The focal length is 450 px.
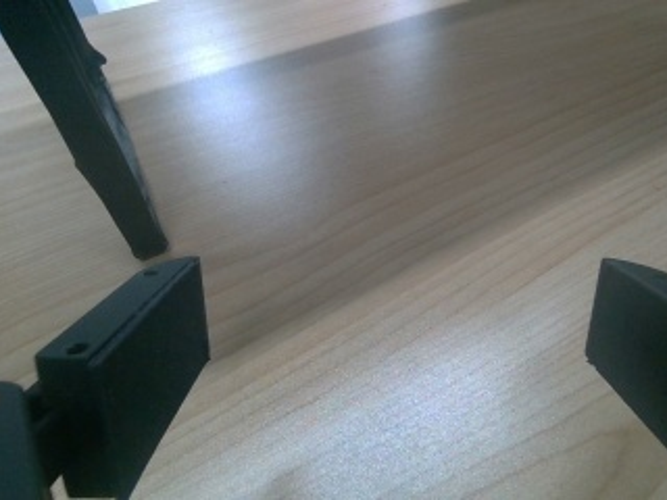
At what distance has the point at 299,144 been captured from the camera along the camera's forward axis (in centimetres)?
24.2

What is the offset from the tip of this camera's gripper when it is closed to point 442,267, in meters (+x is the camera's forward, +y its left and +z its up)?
(0.060, -0.027, 0.001)

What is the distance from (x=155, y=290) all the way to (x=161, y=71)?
0.956 ft

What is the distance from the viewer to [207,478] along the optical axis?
0.423 feet

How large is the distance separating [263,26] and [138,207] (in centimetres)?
25.8

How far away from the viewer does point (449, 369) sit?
0.143 metres

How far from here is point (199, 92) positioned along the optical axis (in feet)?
0.975

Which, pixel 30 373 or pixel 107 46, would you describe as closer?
pixel 30 373

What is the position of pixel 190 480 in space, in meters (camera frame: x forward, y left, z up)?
(0.129, 0.040, -0.065)

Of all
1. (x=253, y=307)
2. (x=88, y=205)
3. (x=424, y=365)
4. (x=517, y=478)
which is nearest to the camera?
(x=517, y=478)

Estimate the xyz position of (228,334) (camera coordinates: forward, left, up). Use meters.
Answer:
(0.163, 0.037, -0.030)

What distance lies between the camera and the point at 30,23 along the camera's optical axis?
12.5 centimetres

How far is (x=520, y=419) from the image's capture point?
129mm

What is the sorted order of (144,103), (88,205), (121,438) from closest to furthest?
1. (121,438)
2. (88,205)
3. (144,103)

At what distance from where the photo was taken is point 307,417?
0.138 m

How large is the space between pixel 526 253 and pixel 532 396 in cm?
6.1

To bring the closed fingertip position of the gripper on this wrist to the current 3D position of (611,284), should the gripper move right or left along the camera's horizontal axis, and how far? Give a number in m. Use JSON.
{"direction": "right", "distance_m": 0.040}

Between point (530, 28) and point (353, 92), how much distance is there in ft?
0.506

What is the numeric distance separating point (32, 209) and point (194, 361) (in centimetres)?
18.3

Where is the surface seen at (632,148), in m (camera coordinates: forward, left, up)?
(0.212, -0.146, 0.049)

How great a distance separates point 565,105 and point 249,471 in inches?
9.46

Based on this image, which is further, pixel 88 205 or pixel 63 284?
pixel 88 205

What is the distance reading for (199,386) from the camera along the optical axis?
0.150 m

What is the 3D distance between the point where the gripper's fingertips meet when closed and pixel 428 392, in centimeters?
4.7

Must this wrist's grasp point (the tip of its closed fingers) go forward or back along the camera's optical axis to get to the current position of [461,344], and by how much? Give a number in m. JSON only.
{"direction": "forward", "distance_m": 0.036}

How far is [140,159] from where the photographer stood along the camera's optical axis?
0.812ft

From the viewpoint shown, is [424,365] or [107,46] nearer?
[424,365]
